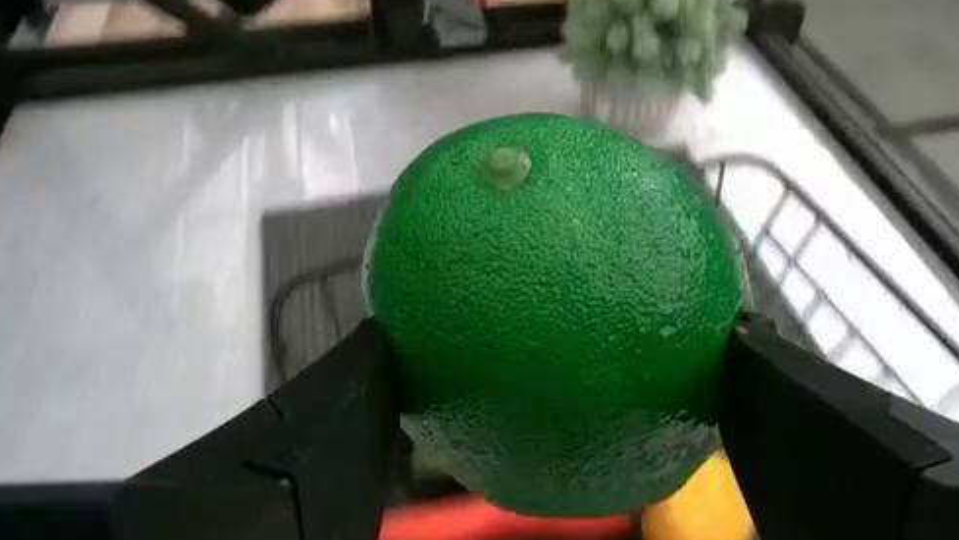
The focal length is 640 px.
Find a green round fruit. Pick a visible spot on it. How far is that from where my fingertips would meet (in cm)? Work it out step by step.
Where the fingertips would meet: pixel (575, 350), depth ≈ 10.9 cm
Green round fruit: pixel (555, 305), depth ≈ 8.8 cm
Forward = object depth - fingertip depth = 8.8 - 10.9 = -2.1 cm
Right of the fingertips ≈ -0.5 cm
Down from the fingertips ≈ -1.0 cm
Distance = √(forward² + right² + down²) = √((-2.1)² + (-0.5)² + (-1.0)²) = 2.4 cm
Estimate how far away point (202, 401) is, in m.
0.385
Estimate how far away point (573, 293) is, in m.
0.088
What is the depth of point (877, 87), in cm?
210.0
